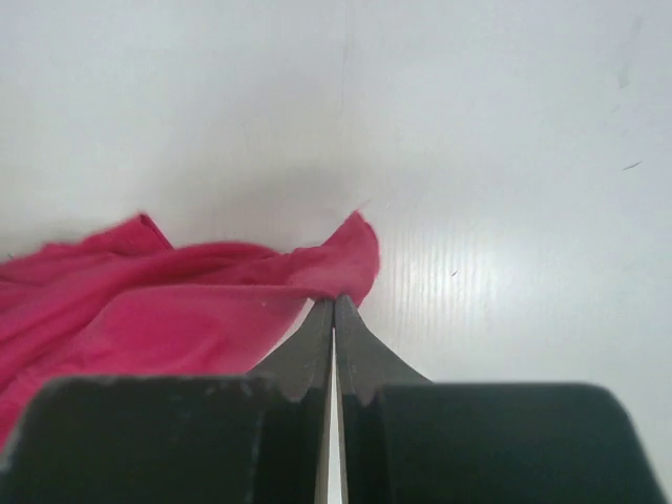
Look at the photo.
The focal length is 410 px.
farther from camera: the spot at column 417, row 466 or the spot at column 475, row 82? the spot at column 475, row 82
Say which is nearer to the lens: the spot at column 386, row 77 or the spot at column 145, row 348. the spot at column 145, row 348
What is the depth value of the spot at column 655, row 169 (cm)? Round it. about 32 centimeters
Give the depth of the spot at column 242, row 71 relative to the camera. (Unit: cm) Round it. about 34 centimeters
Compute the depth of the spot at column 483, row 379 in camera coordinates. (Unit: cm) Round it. about 33 centimeters
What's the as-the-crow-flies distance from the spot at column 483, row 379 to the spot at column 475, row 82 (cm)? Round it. about 24 centimeters
